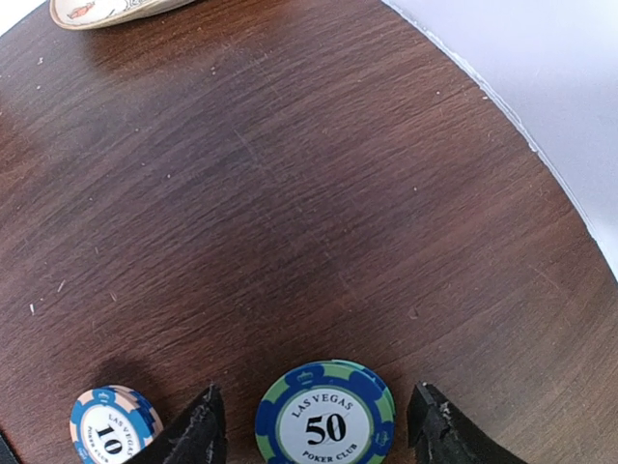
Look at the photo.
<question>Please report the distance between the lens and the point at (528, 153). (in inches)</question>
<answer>5.2</answer>
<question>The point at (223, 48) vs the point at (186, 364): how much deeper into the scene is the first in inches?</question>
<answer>1.8</answer>
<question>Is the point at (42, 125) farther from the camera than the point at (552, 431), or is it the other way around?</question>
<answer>point at (42, 125)</answer>
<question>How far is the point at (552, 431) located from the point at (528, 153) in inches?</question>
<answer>5.1</answer>
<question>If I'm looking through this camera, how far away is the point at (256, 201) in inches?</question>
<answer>5.0</answer>
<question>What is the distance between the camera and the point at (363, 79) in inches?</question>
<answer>5.7</answer>
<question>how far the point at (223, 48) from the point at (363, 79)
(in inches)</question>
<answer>3.0</answer>
